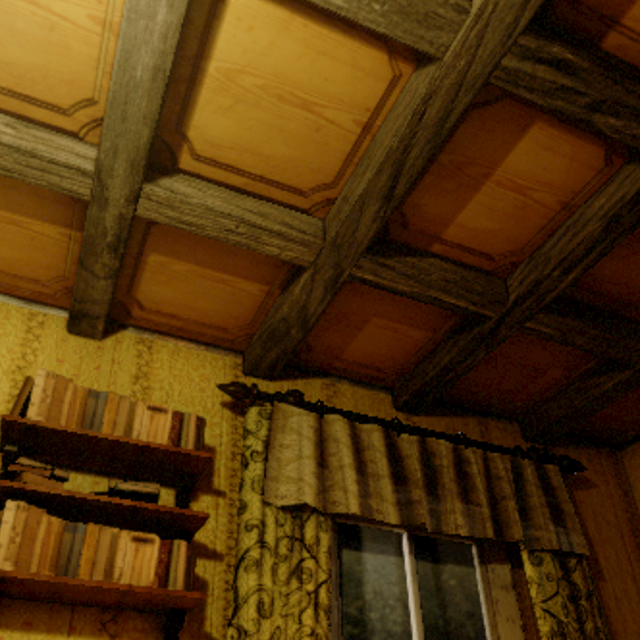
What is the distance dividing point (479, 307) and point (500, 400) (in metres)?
0.97

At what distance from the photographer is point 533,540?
290 centimetres

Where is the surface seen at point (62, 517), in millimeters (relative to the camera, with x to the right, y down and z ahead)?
(-957, 731, 2111)

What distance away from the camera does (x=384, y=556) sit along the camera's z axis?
277 cm

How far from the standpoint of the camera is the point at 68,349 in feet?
8.65

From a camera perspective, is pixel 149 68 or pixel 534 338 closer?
pixel 149 68

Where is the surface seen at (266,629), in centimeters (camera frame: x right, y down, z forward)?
(-19, 114, 209)

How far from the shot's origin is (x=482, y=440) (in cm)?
345

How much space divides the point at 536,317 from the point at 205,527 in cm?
166

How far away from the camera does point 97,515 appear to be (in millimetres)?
2107

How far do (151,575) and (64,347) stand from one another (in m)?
1.15

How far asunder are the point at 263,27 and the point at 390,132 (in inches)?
19.0

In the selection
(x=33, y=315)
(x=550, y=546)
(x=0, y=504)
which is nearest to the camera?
(x=0, y=504)

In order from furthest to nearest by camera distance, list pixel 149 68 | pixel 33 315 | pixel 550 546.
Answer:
pixel 550 546 → pixel 33 315 → pixel 149 68

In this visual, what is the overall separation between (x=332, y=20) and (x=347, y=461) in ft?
5.30

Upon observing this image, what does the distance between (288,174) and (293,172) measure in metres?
0.02

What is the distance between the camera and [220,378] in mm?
2908

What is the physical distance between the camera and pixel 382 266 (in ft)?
8.22

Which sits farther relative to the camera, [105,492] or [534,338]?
[534,338]

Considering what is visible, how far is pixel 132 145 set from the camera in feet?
6.66

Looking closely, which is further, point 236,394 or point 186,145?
point 236,394

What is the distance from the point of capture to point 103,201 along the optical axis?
218 centimetres

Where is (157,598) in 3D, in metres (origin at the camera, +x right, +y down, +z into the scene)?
(-0.56, 0.96, 1.94)
